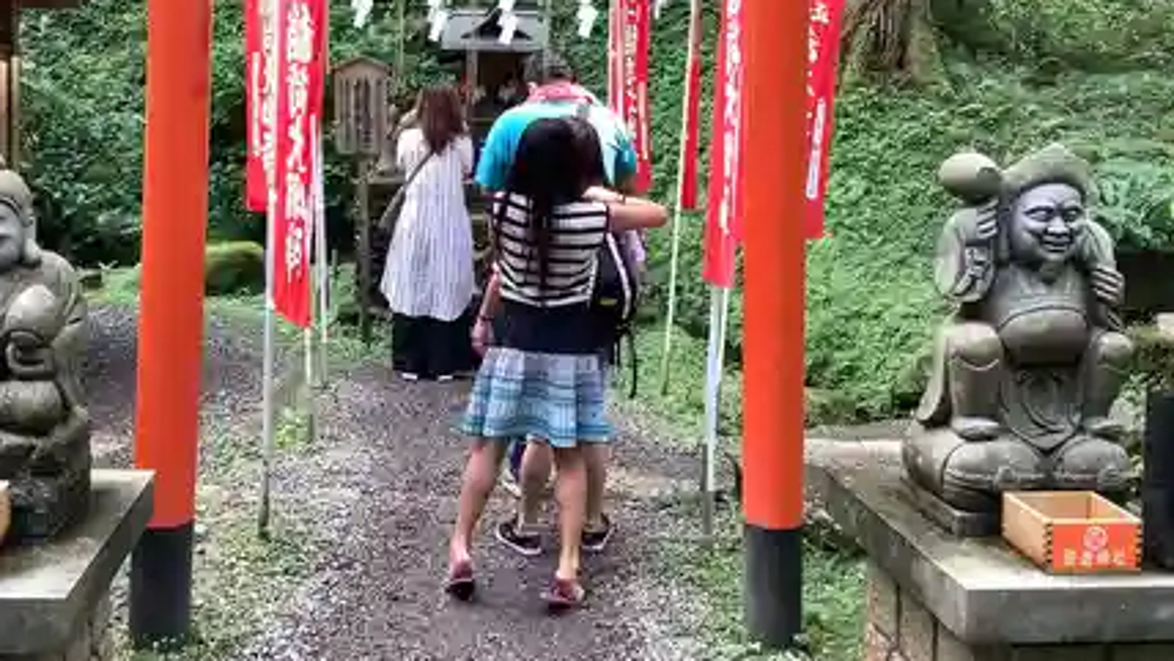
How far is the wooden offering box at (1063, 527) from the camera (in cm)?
331.2
